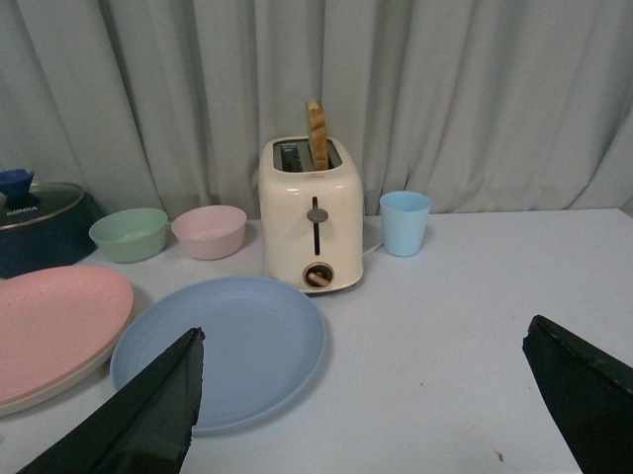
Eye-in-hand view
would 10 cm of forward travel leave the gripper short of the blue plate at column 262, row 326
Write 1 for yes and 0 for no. 1
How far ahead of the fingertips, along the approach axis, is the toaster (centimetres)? 34.3 cm.
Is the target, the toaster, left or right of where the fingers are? Left.
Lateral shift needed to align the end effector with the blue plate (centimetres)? 7.5 cm left.
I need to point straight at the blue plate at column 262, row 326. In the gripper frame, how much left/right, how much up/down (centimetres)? 7.5 cm left, 26.1 cm down.
